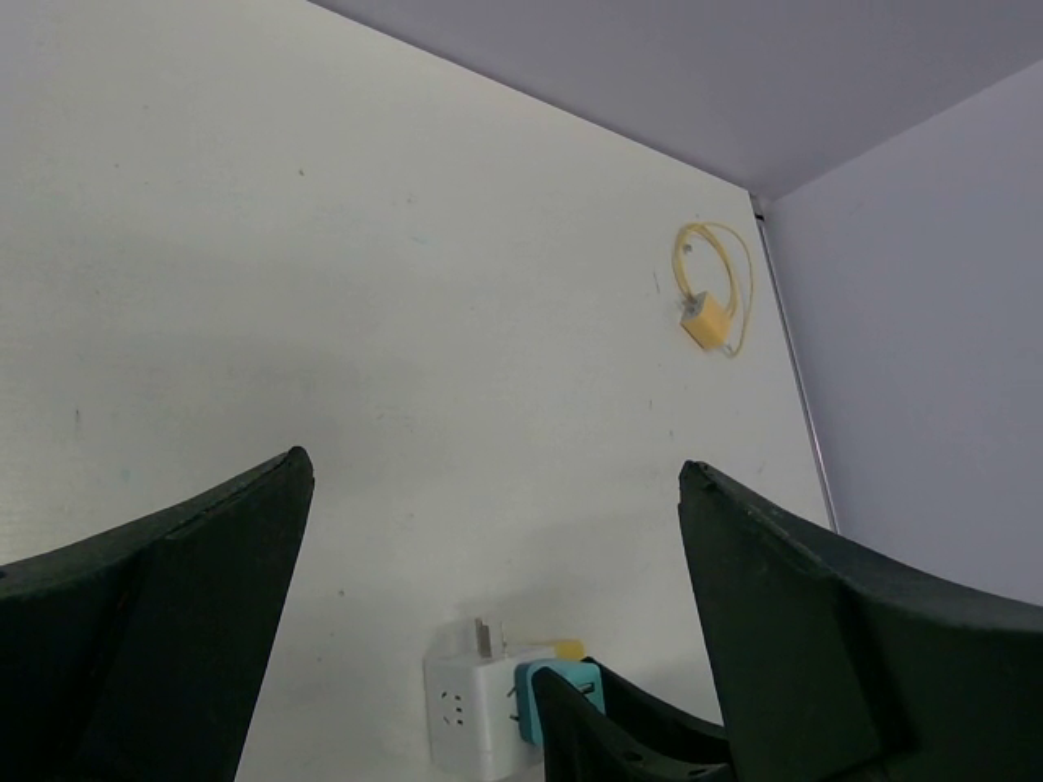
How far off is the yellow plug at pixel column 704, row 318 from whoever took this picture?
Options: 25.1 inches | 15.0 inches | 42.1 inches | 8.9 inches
25.1 inches
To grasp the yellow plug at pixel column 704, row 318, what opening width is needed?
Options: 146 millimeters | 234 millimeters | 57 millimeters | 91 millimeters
57 millimeters
